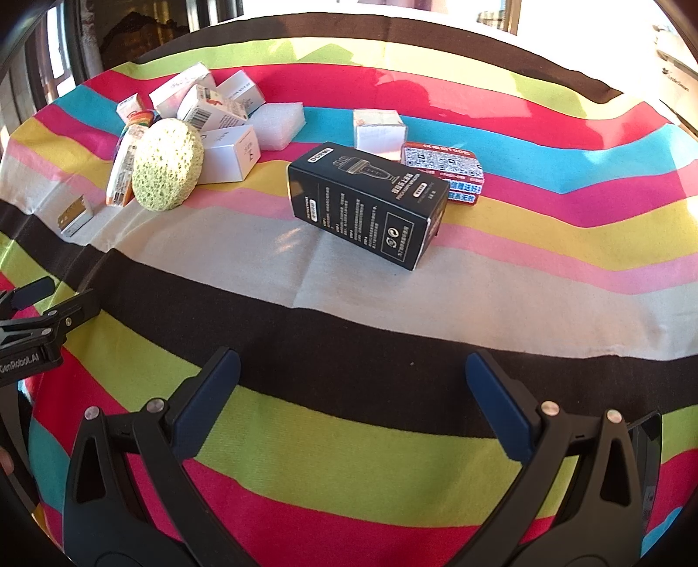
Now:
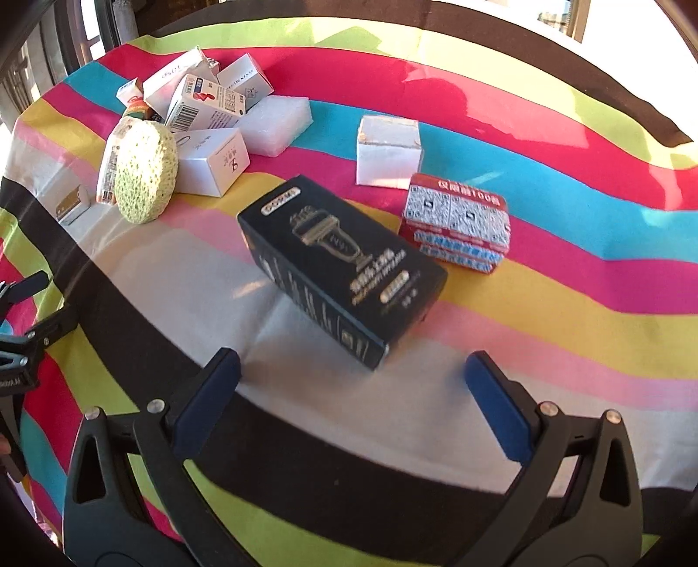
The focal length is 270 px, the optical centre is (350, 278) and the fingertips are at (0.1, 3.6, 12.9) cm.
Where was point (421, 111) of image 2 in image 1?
[394, 106]
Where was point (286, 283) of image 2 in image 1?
[332, 215]
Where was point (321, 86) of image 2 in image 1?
[308, 94]
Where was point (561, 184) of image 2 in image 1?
[513, 145]
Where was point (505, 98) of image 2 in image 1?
[459, 88]
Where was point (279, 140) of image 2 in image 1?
[284, 136]
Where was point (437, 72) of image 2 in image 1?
[402, 75]
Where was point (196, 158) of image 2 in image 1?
[222, 145]
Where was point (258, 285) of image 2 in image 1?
[300, 229]
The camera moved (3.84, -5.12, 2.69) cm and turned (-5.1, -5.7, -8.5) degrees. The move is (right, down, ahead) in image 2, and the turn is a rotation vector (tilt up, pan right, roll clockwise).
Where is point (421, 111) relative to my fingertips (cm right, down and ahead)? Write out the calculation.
In image 1: (394, 106)
Lens distortion: too large to triangulate
Estimated depth ~ 20.1 cm
Right of the camera ~ 6.3 cm
Down from the camera ~ -14.9 cm
Offset = (right, down, depth) - fingertips = (6.3, -14.9, 20.1) - (0.1, 3.6, 12.9) = (6.2, -18.5, 7.2) cm
Between the fingers? no
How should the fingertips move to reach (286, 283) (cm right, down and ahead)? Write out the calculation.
In image 1: (332, 215)
Lens distortion: small
Without the rotation = (332, 215) rotated by (5.1, 5.7, 8.5) degrees = (370, 189)
Parallax in y = 189 - 283 = -94 px
Pixels from centre = 189 - 278 = -89 px
Depth = (focal length * move down - pixels from centre * move ahead) / parallax = (270 * (-5.12) - (-89) * 2.69) / (-94) = (-1382.4 - (-239.41)) / (-94) = -1142.99 / (-94) = 12.2 cm
Right of the camera = (x - centre x) * depth / focal length = (286 - 350) * 12.2 / 270 = -2.9 cm
Down from the camera = (y - centre y) * depth / focal length = (283 - 278) * 12.2 / 270 = 0.2 cm
Offset = (right, down, depth) - fingertips = (-2.9, 0.2, 12.2) - (0.1, 3.6, 12.9) = (-3.0, -3.4, -0.7) cm
Between the fingers? no
